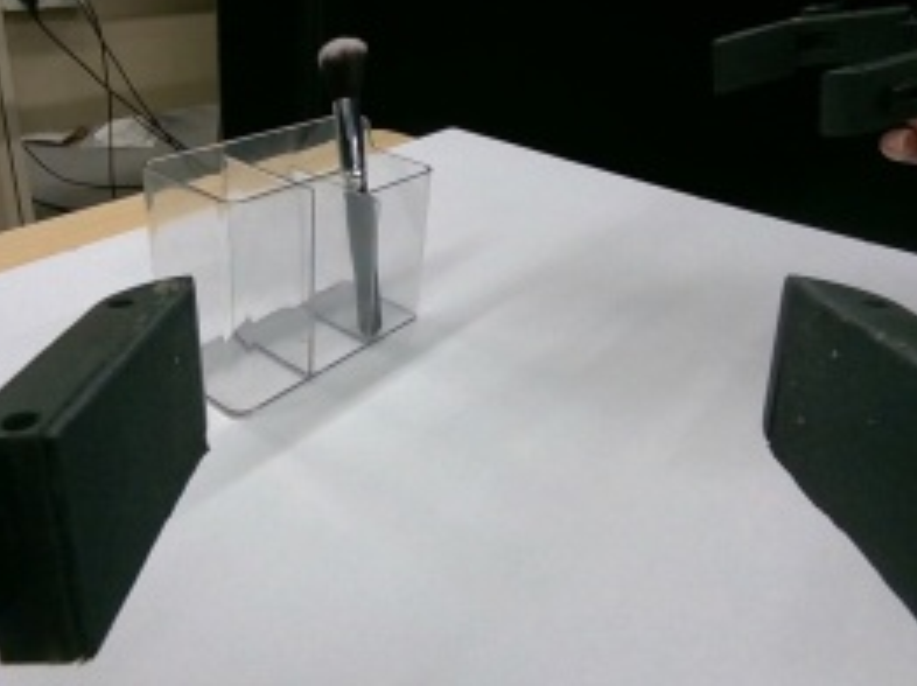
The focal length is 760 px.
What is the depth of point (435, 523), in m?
0.283
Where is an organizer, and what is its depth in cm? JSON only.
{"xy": [253, 204], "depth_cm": 28.8}
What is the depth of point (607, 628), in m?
0.248
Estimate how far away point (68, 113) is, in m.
1.657
